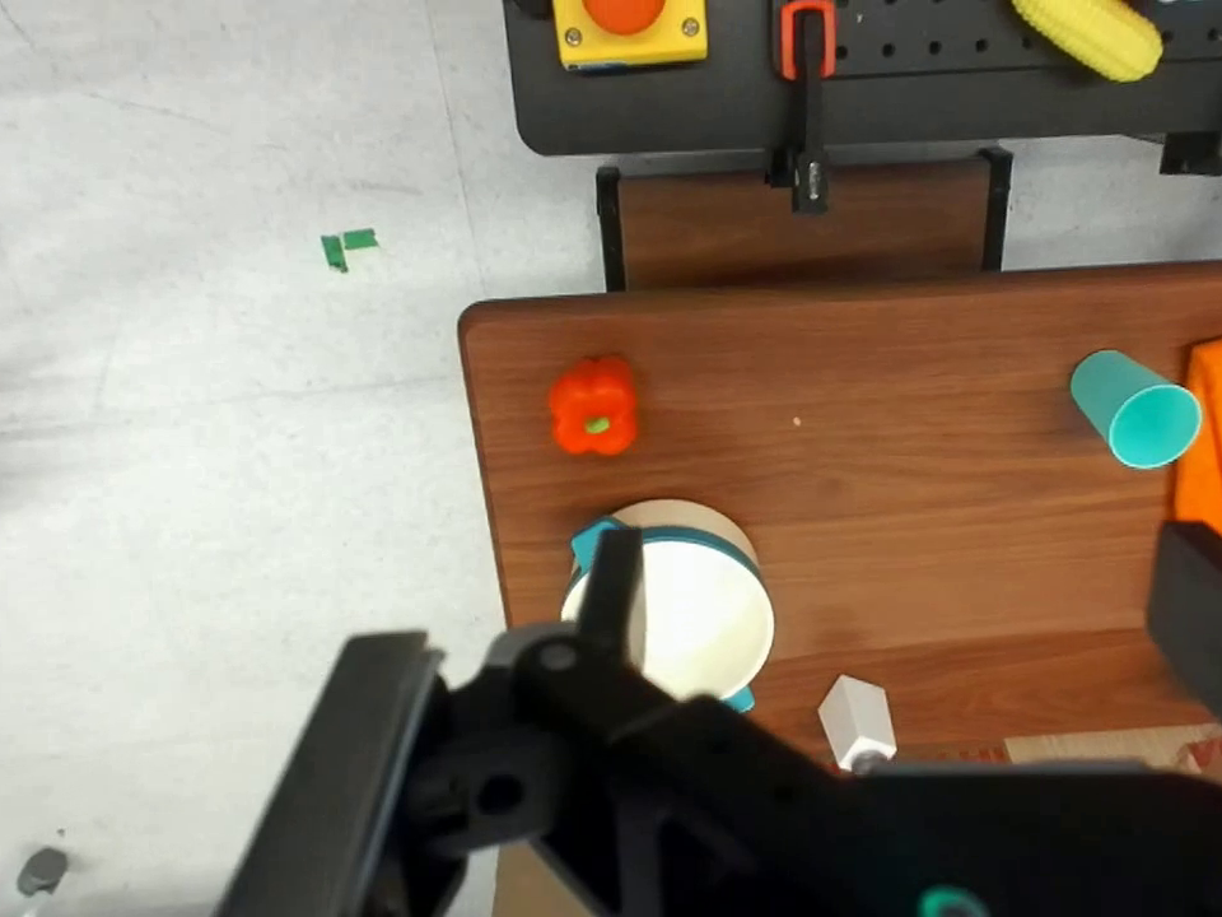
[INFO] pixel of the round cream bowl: x=704, y=614
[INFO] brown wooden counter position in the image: x=926, y=497
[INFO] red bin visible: N
